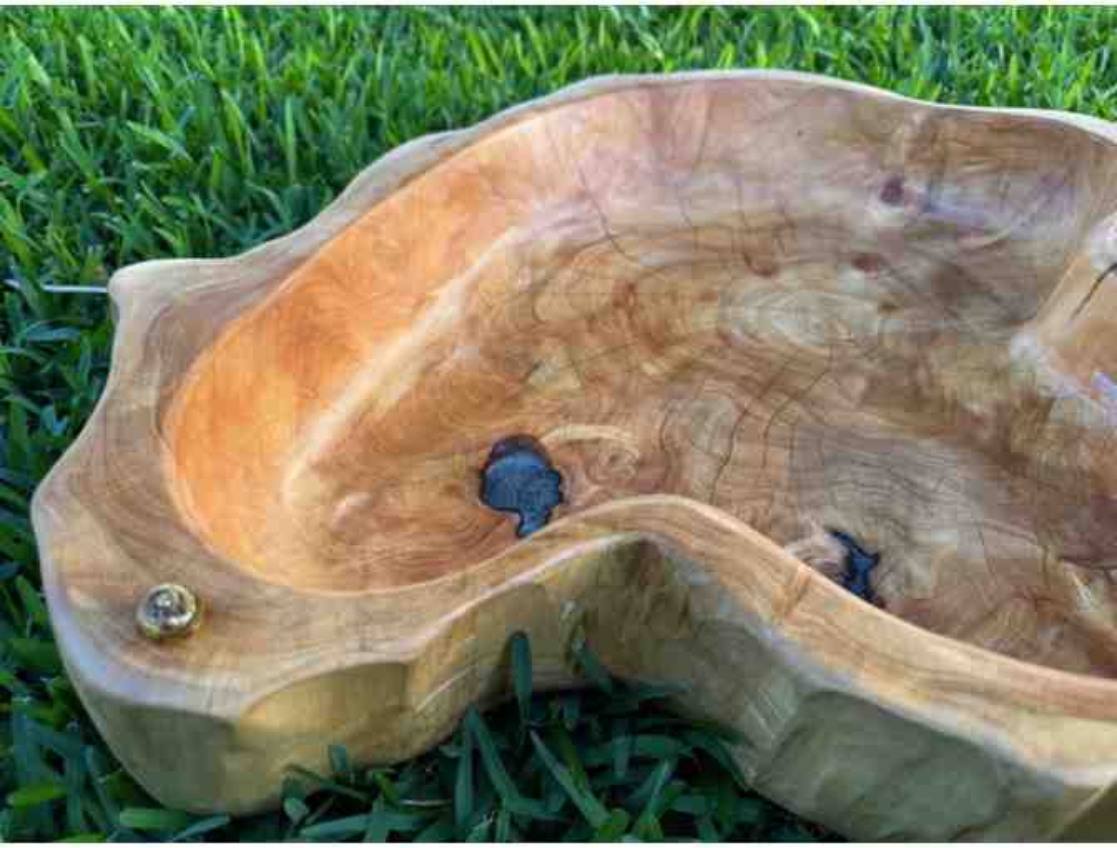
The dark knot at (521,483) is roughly 38mm across.
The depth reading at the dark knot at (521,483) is 686mm.
